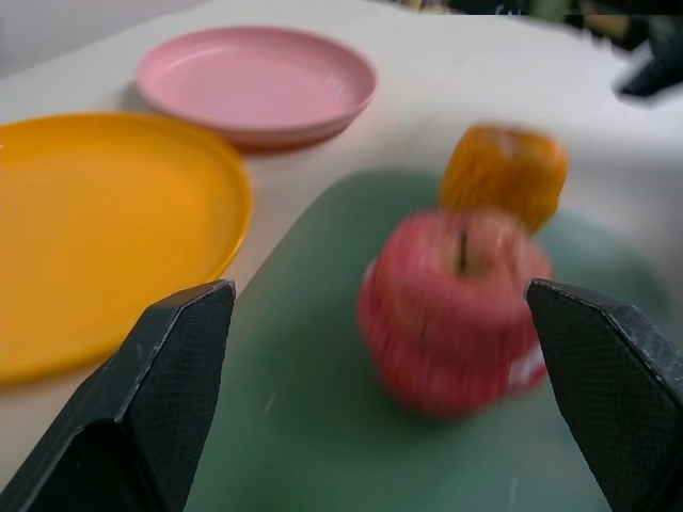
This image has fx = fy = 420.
The image puts pixel (x=610, y=417) at a depth of 6.9 cm.
From the viewpoint of this photo, pixel (x=527, y=264) is 13.7 cm away.
The real-world distance between pixel (x=527, y=264) and pixel (x=390, y=383) is approximately 6.1 cm.
Between pixel (x=286, y=130) and pixel (x=390, y=383), the nearer to the camera turns out to be pixel (x=390, y=383).
Of pixel (x=459, y=200) and pixel (x=442, y=287), the camera is farther from pixel (x=459, y=200).
Measured from the camera, pixel (x=463, y=379) is 13.0 cm away.
The 3D distance between pixel (x=286, y=130) and pixel (x=442, y=287) comes to 19.3 cm.
The straight-line distance between pixel (x=463, y=379) and pixel (x=459, y=200) is 13.0 cm.
